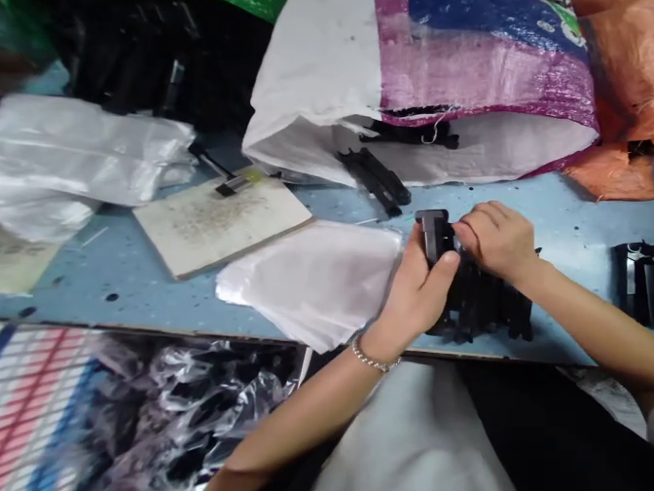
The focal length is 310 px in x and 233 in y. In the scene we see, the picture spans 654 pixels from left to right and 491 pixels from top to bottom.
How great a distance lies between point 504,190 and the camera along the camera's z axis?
44.5cm

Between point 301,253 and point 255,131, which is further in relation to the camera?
point 301,253

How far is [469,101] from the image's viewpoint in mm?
311

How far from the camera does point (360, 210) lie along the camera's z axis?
0.493 metres

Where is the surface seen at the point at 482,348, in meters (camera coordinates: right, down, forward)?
(0.206, 0.186, 0.395)

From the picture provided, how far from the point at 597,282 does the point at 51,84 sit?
3.214 feet

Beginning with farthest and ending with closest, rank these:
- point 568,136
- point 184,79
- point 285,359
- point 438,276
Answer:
point 285,359
point 184,79
point 568,136
point 438,276

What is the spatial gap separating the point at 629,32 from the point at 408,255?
1.637 ft

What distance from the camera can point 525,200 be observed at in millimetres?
434

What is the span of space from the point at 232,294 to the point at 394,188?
0.956 ft

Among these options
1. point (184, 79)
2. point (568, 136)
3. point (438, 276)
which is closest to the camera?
point (438, 276)

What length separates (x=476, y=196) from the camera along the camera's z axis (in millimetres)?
454

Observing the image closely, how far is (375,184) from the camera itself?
0.473 meters

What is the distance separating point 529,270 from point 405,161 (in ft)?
1.051

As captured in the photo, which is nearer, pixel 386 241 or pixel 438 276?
pixel 438 276

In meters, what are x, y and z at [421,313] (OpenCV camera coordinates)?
(0.087, 0.084, 0.286)

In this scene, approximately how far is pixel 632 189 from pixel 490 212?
37.5 cm

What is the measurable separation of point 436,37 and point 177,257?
0.488 m

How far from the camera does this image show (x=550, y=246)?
0.403 m

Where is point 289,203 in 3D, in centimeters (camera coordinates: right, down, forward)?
(-5.1, -8.4, 49.6)

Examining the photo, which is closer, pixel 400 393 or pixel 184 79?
pixel 400 393

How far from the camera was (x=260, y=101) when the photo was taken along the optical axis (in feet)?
1.312

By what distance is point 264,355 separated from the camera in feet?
2.847
